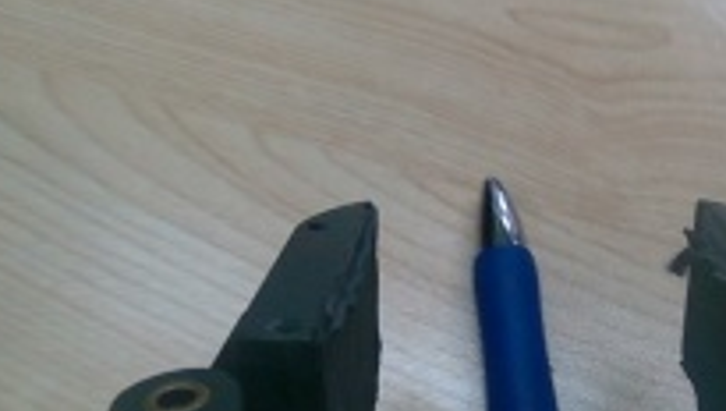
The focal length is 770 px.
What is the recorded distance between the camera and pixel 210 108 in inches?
6.73

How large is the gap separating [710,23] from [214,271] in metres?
0.118

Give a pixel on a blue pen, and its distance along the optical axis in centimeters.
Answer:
(522, 380), 11.3 centimeters

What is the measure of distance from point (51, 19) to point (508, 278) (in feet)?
0.420

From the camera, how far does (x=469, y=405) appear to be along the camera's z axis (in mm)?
129

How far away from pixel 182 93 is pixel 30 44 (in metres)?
0.042

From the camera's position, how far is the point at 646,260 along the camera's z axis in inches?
5.38

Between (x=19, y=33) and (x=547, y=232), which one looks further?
(x=19, y=33)

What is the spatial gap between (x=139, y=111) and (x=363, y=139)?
0.050 metres

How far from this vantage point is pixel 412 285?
0.142 meters

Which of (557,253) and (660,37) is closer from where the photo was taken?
(557,253)

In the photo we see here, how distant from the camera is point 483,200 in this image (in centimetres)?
14.8

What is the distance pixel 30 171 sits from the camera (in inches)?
6.65

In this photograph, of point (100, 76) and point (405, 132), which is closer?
point (405, 132)

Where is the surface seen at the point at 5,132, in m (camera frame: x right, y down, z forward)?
(-0.075, -0.015, 0.176)

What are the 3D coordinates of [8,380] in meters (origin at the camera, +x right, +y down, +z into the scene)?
(-0.062, 0.031, 0.145)

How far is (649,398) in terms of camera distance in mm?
124

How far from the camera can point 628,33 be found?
0.165 m
